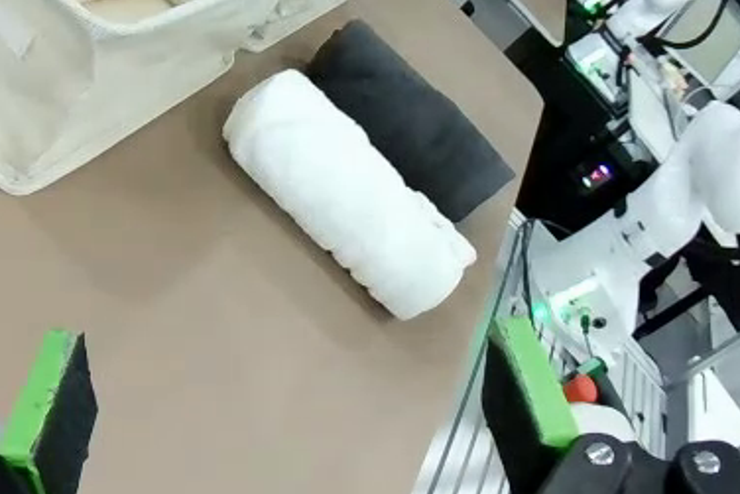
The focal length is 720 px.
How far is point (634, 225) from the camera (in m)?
0.920
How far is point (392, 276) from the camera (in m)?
0.508
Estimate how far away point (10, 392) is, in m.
0.333
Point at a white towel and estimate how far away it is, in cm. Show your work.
Position in the image: (304, 152)
Opposite edges: (246, 93), (447, 293)
Size in pixels = √((447 - 246)² + (293 - 93)²) = 284 px
Physical size ≈ 20.6 cm
Distance from the camera = focal length × physical size / size in pixels = 720 × 20.6 / 284 = 52.2 cm
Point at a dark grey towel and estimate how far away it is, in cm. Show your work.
Position in the image: (422, 132)
Opposite edges: (333, 38), (483, 200)
Size in pixels = √((483 - 333)² + (200 - 38)²) = 221 px
Physical size ≈ 20.3 cm
Distance from the camera = focal length × physical size / size in pixels = 720 × 20.3 / 221 = 66.1 cm
